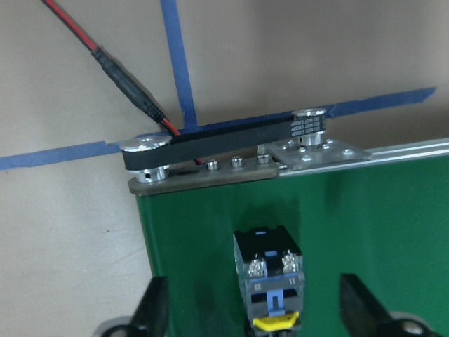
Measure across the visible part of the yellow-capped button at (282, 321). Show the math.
Actual size ≈ 2.1 cm
Edges: (255, 326), (297, 319)
Size in the image = √((297 − 255)² + (326 − 319)²) = 43 px
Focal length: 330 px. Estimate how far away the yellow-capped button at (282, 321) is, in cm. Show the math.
Depth = focal length × actual size / size in the image = 330 × 2.1 / 43 = 16.1 cm
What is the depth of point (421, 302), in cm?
21.4
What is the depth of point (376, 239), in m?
0.20
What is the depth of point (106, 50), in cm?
21.6
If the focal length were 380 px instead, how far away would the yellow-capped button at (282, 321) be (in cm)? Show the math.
Depth = focal length × actual size / size in the image = 380 × 2.1 / 43 = 18.6 cm
